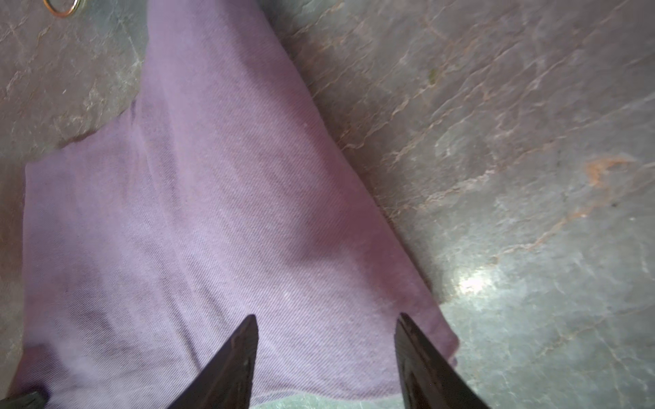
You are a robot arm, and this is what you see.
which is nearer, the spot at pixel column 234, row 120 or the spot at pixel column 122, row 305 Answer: spot at pixel column 234, row 120
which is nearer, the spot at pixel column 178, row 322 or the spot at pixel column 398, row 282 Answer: spot at pixel column 398, row 282
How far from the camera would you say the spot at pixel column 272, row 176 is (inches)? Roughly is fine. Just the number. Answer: 5
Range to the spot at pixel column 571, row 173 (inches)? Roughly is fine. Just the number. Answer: 5
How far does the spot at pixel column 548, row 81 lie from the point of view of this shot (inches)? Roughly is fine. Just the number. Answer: 5
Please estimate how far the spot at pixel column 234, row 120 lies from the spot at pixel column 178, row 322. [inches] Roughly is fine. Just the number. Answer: 5
